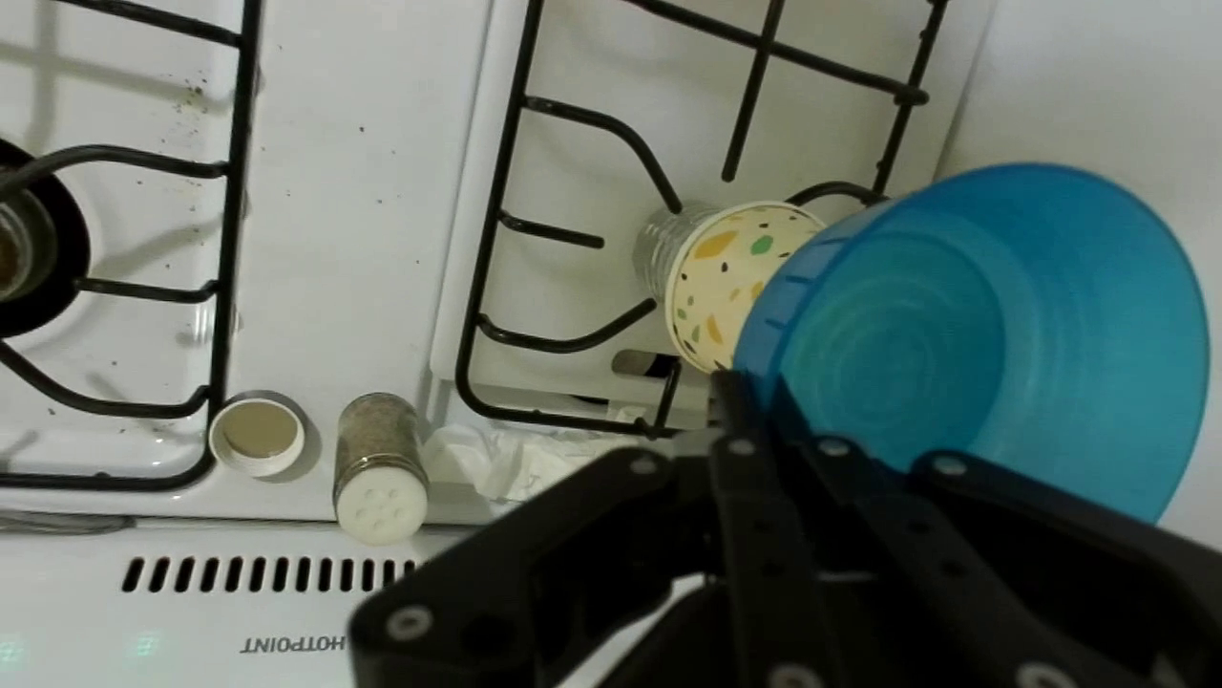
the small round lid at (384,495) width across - 3.9 cm.
